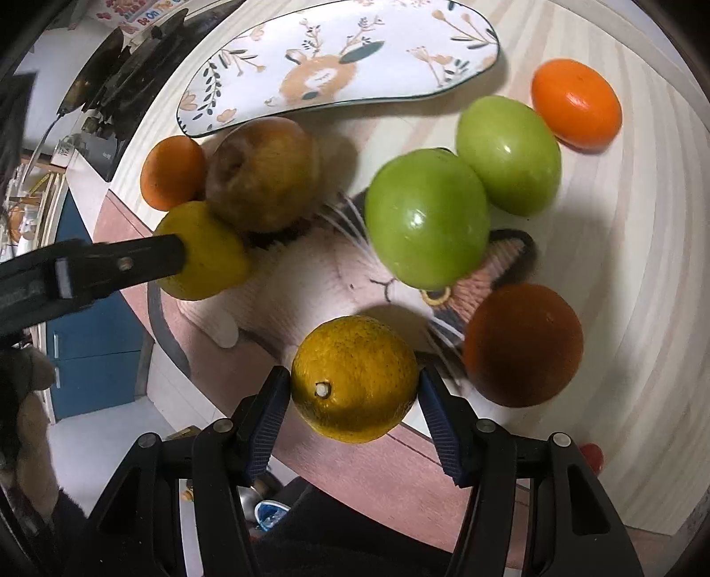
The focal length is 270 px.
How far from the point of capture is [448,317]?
0.11 metres

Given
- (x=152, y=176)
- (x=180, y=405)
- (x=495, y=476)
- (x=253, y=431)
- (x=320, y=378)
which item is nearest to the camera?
(x=495, y=476)

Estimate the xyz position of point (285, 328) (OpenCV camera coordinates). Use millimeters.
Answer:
(-33, 13, 133)

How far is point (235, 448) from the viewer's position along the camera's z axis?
0.214ft

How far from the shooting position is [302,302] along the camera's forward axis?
0.13 metres

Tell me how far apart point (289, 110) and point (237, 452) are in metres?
0.15

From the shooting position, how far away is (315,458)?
12.7 centimetres

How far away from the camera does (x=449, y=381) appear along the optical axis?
113mm

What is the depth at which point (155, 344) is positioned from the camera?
1.24 m

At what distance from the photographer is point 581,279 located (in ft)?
0.31

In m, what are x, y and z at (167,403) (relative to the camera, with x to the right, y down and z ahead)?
(-1.066, 0.582, 1.228)

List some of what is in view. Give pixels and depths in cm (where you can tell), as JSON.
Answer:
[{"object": "yellow citrus", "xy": [355, 379], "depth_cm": 8.9}, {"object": "table", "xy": [643, 310]}, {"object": "cat-shaped mat", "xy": [310, 284], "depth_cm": 12.9}]

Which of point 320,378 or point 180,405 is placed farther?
point 180,405

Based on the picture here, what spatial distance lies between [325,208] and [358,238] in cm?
2.4

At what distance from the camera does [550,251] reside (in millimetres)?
99

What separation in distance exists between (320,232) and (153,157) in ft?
0.38

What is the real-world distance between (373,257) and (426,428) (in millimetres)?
82

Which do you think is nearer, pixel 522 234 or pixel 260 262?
pixel 522 234
